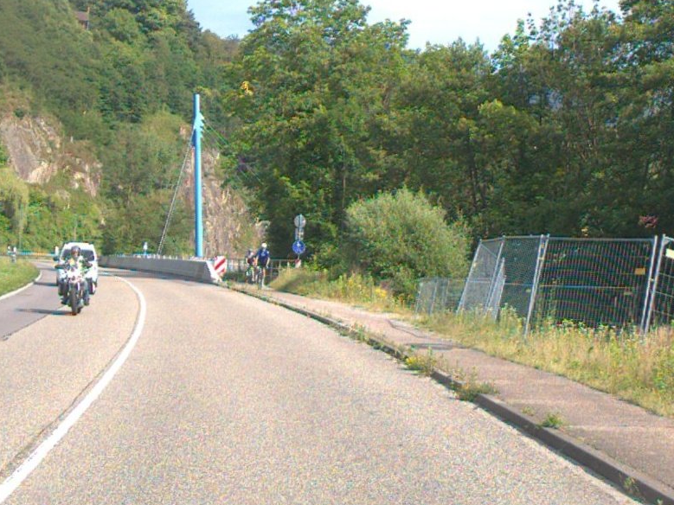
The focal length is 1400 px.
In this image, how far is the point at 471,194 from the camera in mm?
70265

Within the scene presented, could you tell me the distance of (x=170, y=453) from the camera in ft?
35.3

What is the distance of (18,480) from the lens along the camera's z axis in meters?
9.37

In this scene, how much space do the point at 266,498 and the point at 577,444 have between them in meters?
3.21

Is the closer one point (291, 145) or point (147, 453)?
point (147, 453)

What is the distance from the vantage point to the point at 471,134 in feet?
209

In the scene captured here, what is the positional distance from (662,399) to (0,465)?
277 inches

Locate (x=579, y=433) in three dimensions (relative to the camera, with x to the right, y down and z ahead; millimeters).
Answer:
(2013, 1436, 11730)

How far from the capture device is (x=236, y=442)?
1161cm

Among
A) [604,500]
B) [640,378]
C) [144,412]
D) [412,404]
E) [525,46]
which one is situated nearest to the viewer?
[604,500]

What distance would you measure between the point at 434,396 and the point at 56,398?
4.17m

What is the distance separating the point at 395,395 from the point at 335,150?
5908 centimetres

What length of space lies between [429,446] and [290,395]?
4.14 m

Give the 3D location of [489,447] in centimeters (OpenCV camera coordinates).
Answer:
(125, 152, 1151)

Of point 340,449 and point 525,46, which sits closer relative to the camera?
point 340,449

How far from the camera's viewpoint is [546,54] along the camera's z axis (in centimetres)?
6317

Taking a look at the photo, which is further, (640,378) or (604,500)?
(640,378)

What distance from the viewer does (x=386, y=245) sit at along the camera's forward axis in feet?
166

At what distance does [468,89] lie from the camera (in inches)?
2733

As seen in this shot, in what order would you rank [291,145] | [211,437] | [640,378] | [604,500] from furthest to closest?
[291,145]
[640,378]
[211,437]
[604,500]

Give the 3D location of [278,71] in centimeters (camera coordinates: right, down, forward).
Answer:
(-315, -929, 7498)

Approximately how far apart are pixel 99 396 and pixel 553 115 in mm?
54234

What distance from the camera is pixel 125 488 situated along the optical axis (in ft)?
30.3
